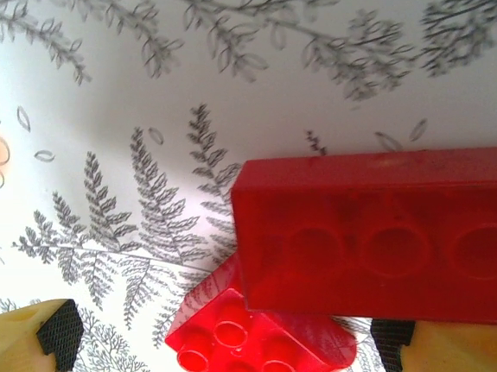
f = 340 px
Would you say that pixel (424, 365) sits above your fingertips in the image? No.
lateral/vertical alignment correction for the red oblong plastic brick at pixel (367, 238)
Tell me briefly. 1.1 inches to the right and 1.3 inches up.
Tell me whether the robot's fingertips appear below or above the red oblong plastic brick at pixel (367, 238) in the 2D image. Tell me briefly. The robot's fingertips appear below the red oblong plastic brick at pixel (367, 238) in the 2D image.
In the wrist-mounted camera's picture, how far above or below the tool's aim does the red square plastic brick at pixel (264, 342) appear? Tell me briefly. Looks like 0.1 inches down.
